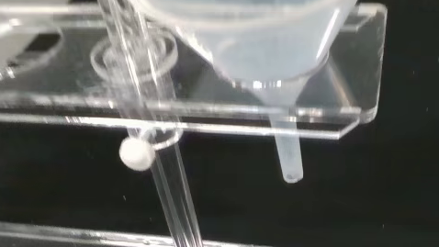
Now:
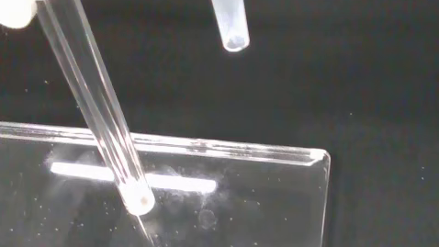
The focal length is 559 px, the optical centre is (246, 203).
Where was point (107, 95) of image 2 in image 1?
[189, 213]
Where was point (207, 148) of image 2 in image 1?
out of view
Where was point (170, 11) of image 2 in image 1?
[227, 139]
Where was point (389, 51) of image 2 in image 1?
[415, 173]
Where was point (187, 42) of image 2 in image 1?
[242, 164]
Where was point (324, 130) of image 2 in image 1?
[360, 239]
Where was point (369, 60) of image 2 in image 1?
[397, 180]
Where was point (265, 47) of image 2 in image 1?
[308, 168]
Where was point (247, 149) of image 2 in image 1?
out of view
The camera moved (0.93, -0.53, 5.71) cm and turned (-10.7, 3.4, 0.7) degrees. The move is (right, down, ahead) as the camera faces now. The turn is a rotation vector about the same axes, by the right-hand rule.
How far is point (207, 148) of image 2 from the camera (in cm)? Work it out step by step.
Same point in image 1: out of view, so can't triangulate
Estimated depth ≈ 32.7 cm
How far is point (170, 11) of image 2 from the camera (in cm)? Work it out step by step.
Same point in image 1: (227, 139)
Lens distortion: small
Without the rotation = (227, 139) rotated by (10.7, -3.4, -0.7) degrees = (191, 30)
Parallax in x = 191 − 170 = 21 px
Pixels from centre = 191 − 246 = -55 px
Depth = (focal length × move right − pixels from centre × move ahead) ÷ parallax = (559 × 0.93 − (-55) × 5.71) ÷ 21 = (519.87 − (-314.05)) ÷ 21 = 833.92 ÷ 21 = 39.7 cm
